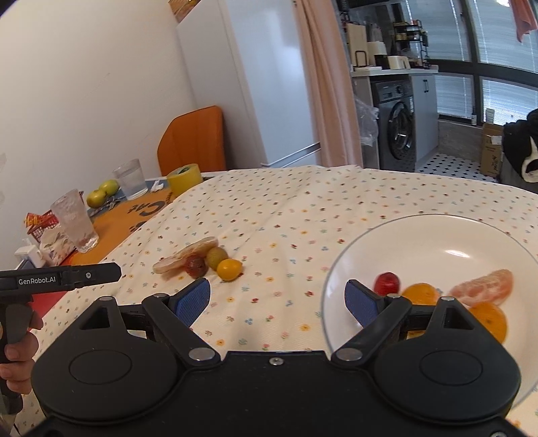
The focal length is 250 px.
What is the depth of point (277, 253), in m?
0.290
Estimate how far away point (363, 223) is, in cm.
30.8
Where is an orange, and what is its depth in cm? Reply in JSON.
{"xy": [481, 313], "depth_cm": 12.2}
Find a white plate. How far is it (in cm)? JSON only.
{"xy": [441, 251], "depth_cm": 20.9}
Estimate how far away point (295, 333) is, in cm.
19.6
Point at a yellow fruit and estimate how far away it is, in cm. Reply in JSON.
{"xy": [228, 269], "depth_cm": 26.6}
